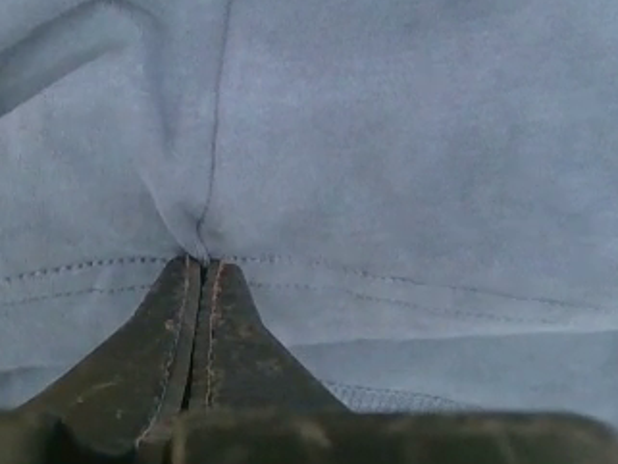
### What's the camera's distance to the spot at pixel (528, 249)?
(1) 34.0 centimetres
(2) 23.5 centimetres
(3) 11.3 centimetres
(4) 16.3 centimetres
4

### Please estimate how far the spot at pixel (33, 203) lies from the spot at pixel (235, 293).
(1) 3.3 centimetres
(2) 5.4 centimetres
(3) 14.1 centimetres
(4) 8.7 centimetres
2

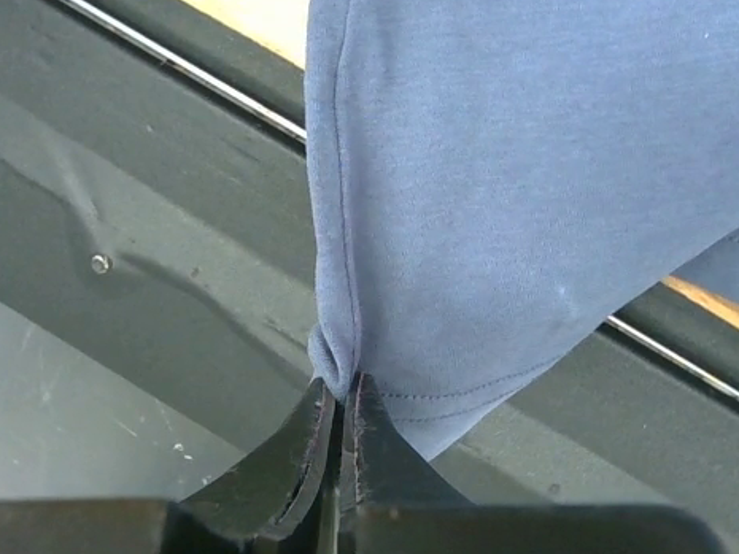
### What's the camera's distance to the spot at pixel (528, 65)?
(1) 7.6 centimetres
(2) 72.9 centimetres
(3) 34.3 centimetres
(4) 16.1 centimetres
4

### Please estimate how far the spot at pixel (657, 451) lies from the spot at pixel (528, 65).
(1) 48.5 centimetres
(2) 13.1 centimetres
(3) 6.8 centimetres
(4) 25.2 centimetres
2

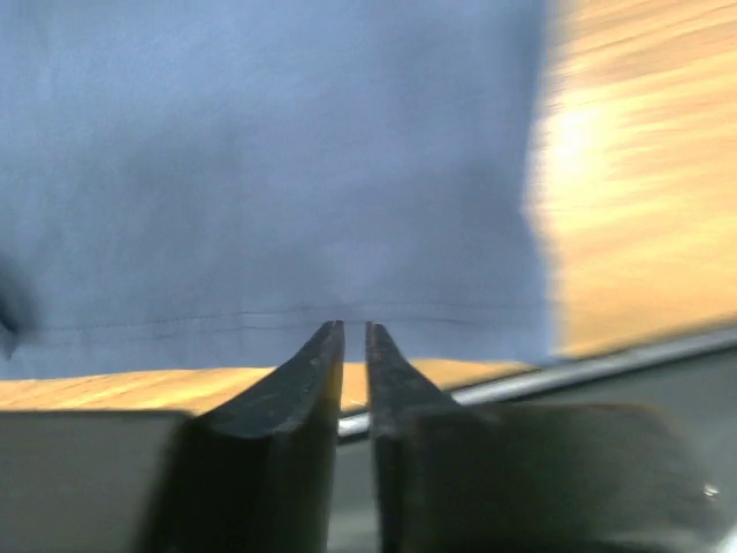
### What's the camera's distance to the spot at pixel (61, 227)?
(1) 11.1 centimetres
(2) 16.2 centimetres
2

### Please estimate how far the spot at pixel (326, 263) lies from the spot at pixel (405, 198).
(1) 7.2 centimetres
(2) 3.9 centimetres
2

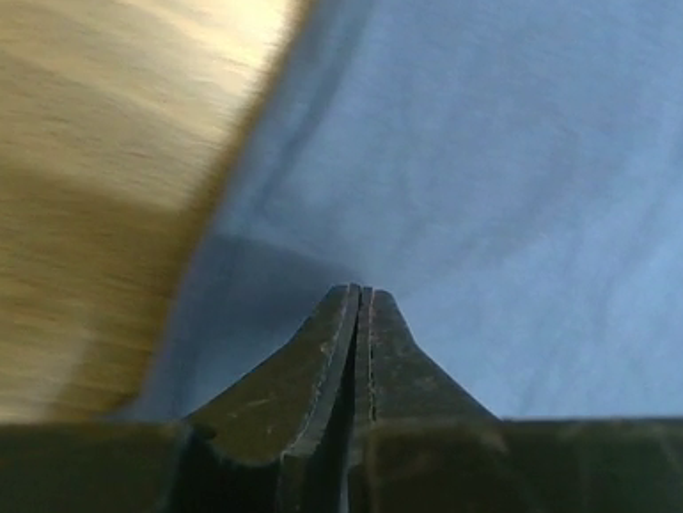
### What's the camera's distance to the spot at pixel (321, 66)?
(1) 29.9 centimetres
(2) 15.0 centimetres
2

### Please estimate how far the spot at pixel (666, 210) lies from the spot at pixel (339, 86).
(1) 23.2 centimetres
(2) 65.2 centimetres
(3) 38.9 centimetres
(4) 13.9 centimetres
4

